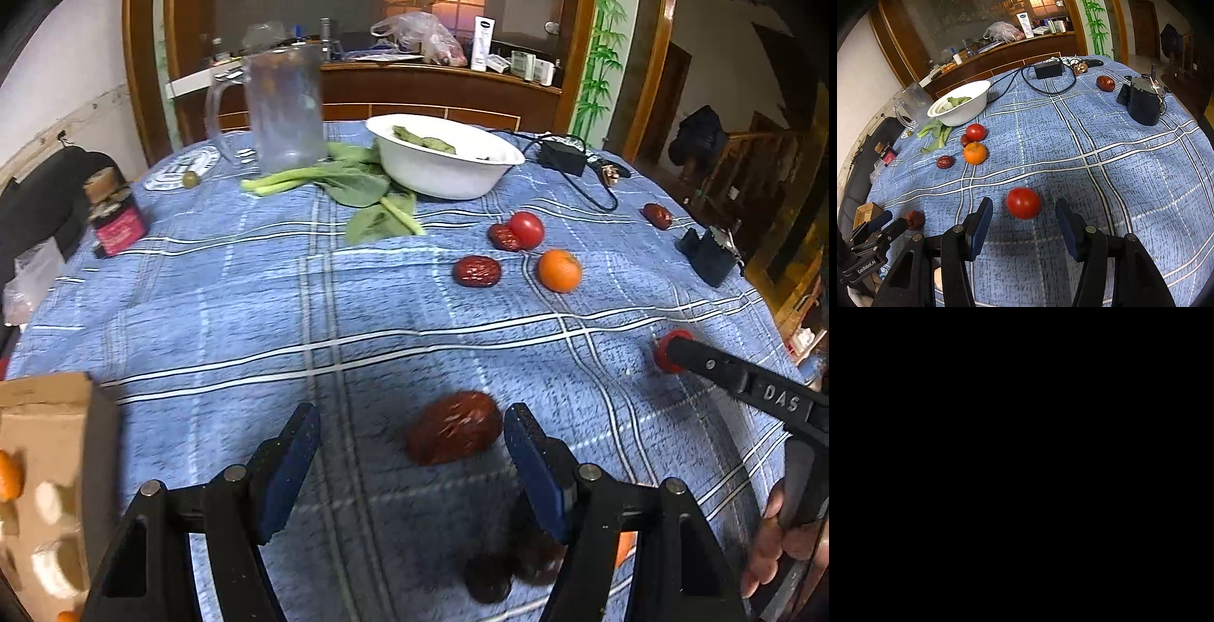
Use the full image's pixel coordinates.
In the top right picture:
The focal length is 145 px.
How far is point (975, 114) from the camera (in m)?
0.27
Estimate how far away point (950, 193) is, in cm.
18.1
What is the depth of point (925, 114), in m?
0.32
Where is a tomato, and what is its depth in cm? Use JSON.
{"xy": [1024, 203], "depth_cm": 11.7}
